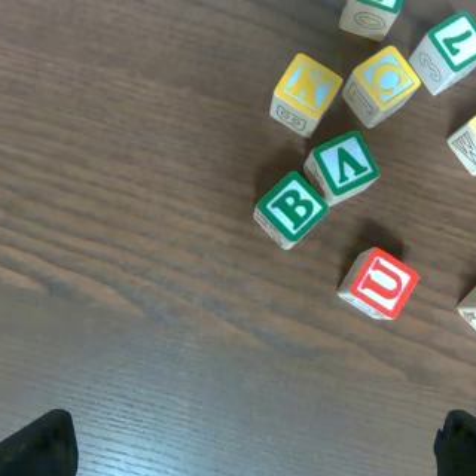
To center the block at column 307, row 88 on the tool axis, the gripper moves 3.0cm right and 4.3cm up.
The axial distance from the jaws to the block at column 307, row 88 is 21.9cm.
